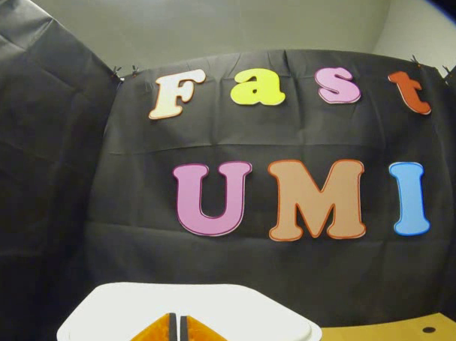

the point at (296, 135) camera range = 81.5 centimeters.
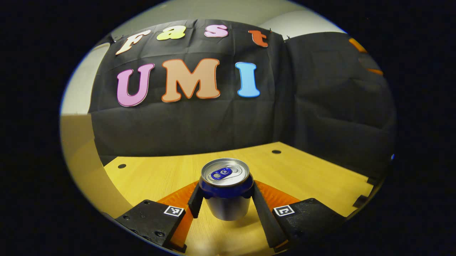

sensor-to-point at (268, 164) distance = 44.3 centimeters.
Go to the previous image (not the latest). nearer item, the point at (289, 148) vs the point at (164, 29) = The point at (289, 148).
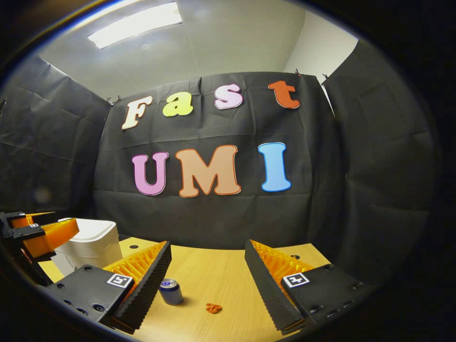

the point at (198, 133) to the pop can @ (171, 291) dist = 89.4 centimeters.
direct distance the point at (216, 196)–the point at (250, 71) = 108.7 centimeters.
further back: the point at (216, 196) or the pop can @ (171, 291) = The point at (216, 196).
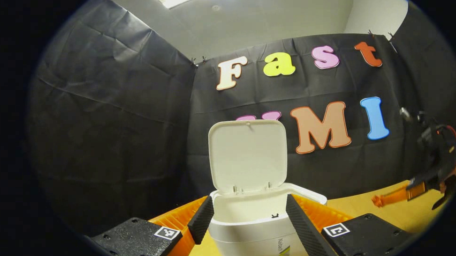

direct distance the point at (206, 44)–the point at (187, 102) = 145.5 centimeters.
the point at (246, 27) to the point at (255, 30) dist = 14.2 centimeters.
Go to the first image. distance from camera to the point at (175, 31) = 169.5 centimeters.
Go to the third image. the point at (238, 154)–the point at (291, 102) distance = 56.1 centimeters.
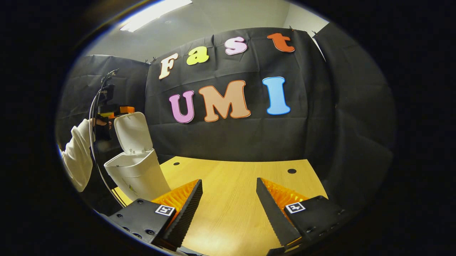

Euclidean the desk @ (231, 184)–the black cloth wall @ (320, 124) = 74.8 centimeters.
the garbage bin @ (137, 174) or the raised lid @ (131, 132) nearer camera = The garbage bin.
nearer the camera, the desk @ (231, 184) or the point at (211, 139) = The desk @ (231, 184).
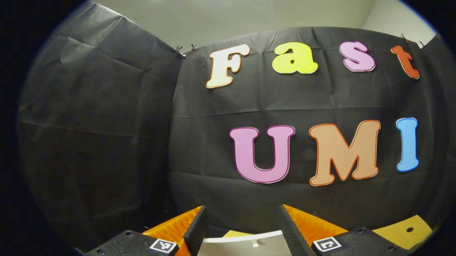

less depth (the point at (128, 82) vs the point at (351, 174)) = The point at (351, 174).
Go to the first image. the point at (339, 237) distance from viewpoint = 68.4 centimeters.
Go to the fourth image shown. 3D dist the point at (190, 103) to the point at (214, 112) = 24.4 centimeters.
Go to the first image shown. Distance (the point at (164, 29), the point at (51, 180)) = 176.0 centimeters.
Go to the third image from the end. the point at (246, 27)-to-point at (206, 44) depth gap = 32.5 centimeters.
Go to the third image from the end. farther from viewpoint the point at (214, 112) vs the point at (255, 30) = The point at (255, 30).
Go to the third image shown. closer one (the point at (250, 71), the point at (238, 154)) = The point at (238, 154).
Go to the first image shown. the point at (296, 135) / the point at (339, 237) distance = 41.5 centimeters.
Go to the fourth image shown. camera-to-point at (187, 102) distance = 107.0 centimeters.
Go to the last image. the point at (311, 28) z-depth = 57.1 centimeters.
